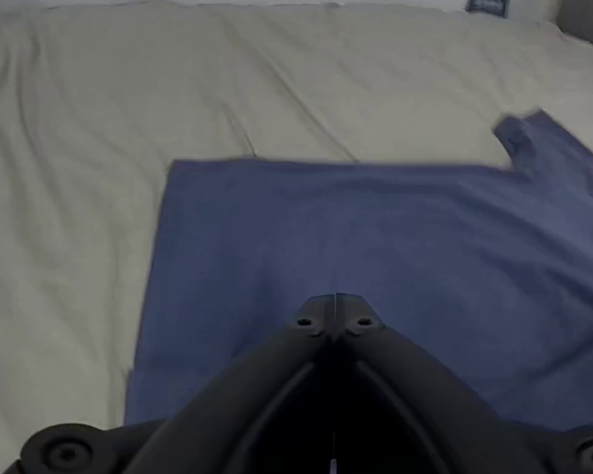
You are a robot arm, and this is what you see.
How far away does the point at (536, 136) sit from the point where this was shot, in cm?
51.6 centimeters.
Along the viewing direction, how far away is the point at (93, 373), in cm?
27.3 centimeters.
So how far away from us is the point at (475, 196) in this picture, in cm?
42.1 centimeters.
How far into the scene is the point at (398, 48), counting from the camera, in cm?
71.0 centimeters.
